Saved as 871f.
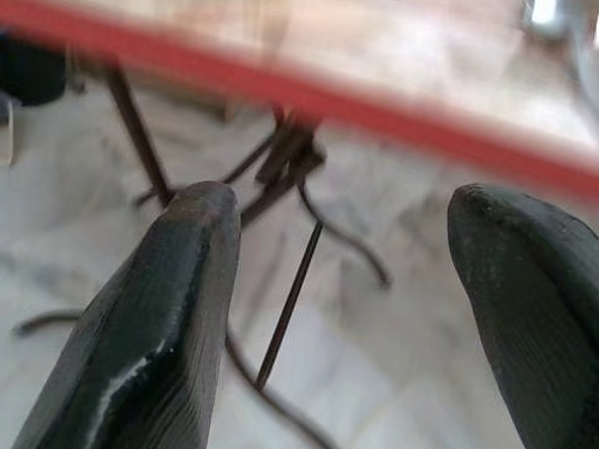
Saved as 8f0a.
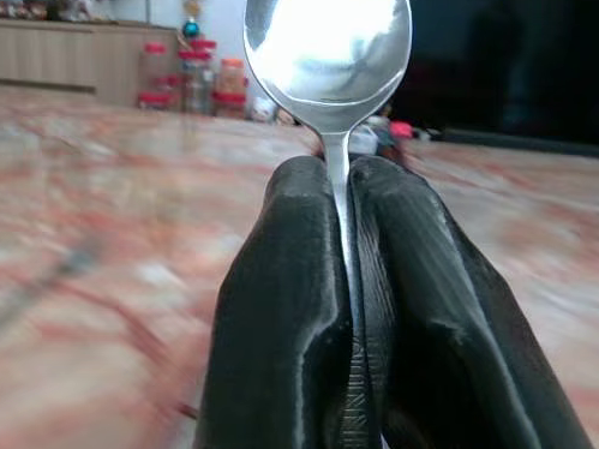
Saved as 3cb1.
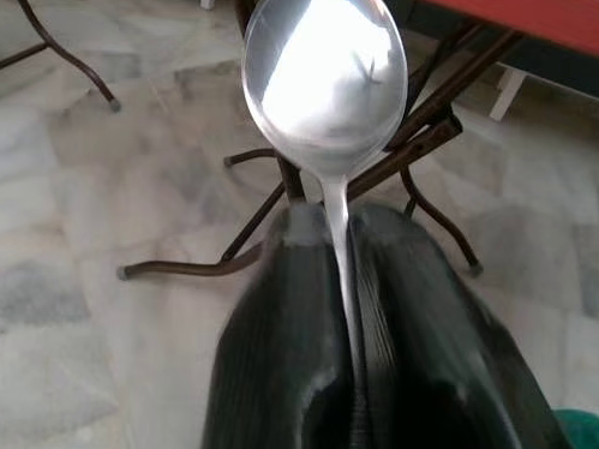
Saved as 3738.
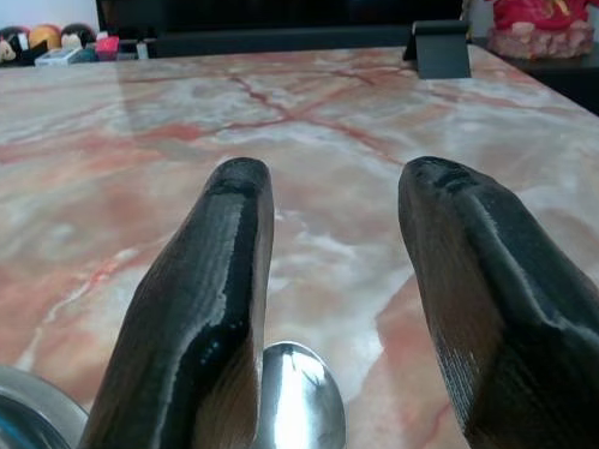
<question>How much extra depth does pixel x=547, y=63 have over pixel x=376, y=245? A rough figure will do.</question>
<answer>85 cm</answer>
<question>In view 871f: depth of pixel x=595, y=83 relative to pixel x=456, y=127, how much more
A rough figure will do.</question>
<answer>4 cm</answer>
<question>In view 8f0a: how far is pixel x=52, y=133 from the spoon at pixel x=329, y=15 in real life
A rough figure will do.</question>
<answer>73 cm</answer>
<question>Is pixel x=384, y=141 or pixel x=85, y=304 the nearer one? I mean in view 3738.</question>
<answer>pixel x=85, y=304</answer>
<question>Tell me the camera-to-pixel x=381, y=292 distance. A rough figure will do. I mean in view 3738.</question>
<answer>26 cm</answer>
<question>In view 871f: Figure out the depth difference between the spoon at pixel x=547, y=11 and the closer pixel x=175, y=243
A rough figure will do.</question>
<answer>23 cm</answer>
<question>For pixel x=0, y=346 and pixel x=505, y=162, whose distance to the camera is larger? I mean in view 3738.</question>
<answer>pixel x=505, y=162</answer>
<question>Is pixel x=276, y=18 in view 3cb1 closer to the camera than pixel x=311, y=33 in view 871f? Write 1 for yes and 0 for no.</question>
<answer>1</answer>
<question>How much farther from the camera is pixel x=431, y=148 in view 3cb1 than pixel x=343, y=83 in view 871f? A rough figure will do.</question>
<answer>41 cm</answer>
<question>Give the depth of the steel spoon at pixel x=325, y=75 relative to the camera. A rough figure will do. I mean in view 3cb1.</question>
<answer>12 cm</answer>
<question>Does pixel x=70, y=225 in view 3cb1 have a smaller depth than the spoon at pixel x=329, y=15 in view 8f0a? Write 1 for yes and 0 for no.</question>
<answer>0</answer>
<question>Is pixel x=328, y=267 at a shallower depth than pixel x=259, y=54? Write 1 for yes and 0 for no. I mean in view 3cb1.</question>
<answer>1</answer>
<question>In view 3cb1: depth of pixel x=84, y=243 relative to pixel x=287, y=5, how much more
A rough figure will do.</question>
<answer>84 cm</answer>
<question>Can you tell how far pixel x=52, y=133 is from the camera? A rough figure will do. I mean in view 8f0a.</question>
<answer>72 cm</answer>
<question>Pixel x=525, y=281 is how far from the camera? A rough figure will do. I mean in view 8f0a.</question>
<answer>40 cm</answer>
